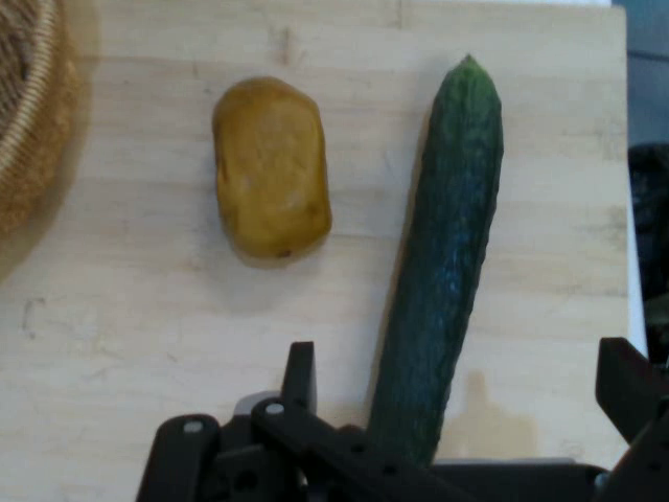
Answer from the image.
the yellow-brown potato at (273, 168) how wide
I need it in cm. Approx. 5.2 cm
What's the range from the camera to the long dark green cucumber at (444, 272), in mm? Approx. 298 mm
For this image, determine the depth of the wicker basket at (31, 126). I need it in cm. Approx. 28.4 cm
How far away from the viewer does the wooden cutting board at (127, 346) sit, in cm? Approx. 33.6 cm
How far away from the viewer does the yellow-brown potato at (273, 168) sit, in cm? Approx. 29.7 cm
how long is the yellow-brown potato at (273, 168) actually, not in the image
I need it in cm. Approx. 8.9 cm
